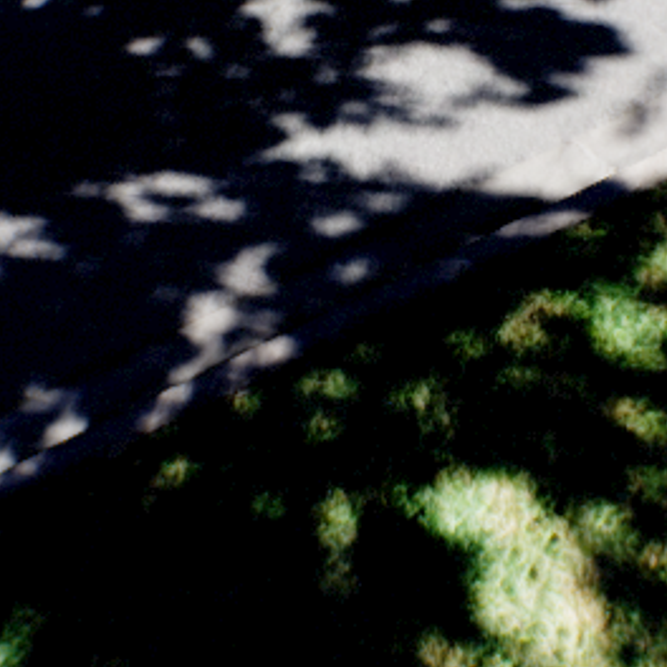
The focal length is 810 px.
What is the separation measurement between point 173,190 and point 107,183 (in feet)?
1.42

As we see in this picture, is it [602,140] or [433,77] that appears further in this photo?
[433,77]

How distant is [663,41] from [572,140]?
2.60 feet

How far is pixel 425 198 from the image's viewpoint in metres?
3.93

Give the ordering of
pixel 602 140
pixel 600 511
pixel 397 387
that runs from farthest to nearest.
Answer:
pixel 602 140
pixel 397 387
pixel 600 511

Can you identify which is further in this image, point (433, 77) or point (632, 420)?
point (433, 77)

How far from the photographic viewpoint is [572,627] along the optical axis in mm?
2864

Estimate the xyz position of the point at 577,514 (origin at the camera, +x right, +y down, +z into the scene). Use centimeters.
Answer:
(89, 63, 300)

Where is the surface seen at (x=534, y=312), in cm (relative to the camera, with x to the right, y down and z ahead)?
(85, -10, 337)

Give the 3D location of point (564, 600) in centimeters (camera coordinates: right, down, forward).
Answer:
(80, 88, 290)

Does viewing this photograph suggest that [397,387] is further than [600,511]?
Yes

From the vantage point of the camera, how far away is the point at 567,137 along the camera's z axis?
12.6 ft

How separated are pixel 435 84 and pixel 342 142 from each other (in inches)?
23.9

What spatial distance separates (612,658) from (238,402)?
1.73 m

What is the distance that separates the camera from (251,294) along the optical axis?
4.00 metres

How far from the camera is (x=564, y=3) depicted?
4.20m

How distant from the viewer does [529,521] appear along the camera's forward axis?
3.04m

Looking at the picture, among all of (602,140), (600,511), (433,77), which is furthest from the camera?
(433,77)

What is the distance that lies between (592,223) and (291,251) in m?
1.47

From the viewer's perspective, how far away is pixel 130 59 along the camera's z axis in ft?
16.6

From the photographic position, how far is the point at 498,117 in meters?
4.00

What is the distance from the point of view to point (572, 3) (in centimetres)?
419

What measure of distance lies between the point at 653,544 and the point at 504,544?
1.69 feet
